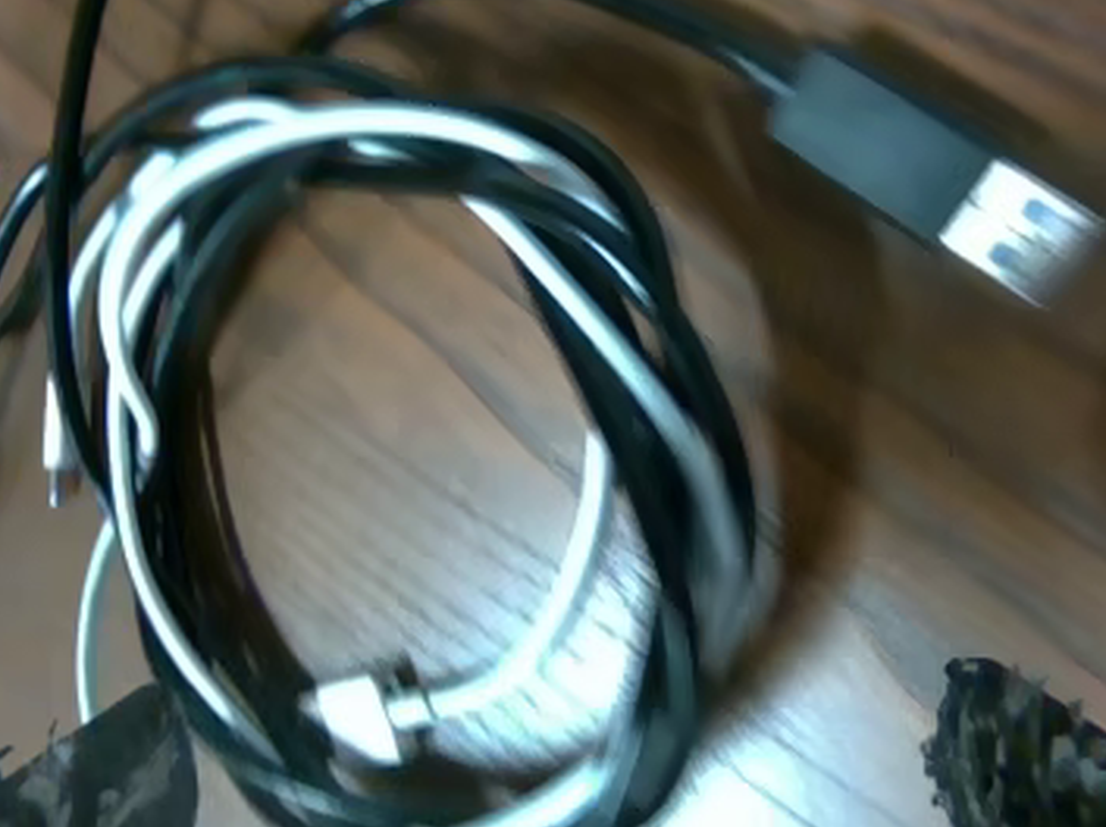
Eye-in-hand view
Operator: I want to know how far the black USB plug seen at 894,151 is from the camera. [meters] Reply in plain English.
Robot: The black USB plug seen at 894,151 sits 0.120 m from the camera.
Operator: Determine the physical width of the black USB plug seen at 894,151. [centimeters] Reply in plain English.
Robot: A grasp on the black USB plug seen at 894,151 requires a jaw opening of about 1.3 cm.
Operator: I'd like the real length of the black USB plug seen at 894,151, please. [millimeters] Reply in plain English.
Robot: The span of the black USB plug seen at 894,151 along its longest direction is 40 mm.
